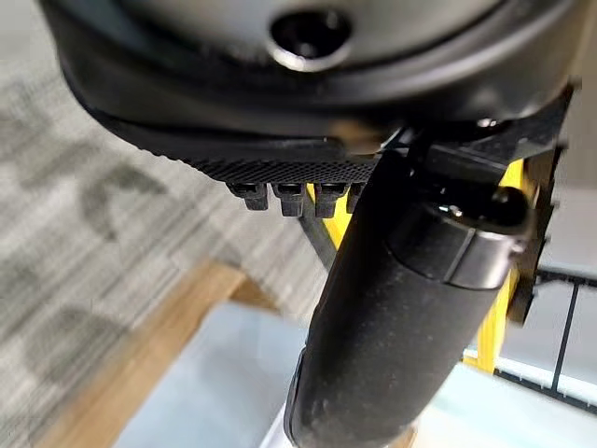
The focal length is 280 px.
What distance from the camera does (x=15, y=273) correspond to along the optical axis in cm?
46.7

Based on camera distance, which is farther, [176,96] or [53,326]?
[53,326]

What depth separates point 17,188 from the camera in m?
0.453

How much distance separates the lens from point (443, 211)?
0.061 metres

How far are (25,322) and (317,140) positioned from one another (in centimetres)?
68.0

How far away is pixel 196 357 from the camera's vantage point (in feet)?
1.711

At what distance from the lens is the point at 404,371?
79 millimetres

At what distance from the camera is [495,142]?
2.39 inches

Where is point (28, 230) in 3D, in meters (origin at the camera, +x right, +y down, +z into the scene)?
(-0.483, -0.009, 0.472)

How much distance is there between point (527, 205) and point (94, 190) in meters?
0.655

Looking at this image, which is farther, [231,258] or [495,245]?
[231,258]

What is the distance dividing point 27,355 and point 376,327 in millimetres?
697

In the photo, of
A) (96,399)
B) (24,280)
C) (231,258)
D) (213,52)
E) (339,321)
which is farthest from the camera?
(231,258)

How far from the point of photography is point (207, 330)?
55.0 cm

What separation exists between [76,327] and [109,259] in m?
0.140

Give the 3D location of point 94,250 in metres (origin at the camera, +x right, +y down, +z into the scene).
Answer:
(-0.421, 0.029, 0.542)

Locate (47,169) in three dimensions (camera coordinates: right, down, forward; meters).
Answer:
(-0.453, -0.112, 0.475)

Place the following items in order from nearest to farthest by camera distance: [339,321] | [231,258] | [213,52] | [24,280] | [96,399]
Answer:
1. [213,52]
2. [339,321]
3. [24,280]
4. [96,399]
5. [231,258]

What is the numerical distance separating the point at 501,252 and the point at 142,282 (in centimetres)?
69.4

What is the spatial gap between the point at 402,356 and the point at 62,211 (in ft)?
2.088

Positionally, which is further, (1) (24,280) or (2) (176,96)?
(1) (24,280)

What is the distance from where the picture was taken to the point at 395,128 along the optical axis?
0.190 feet

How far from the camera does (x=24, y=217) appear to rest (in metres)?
0.465
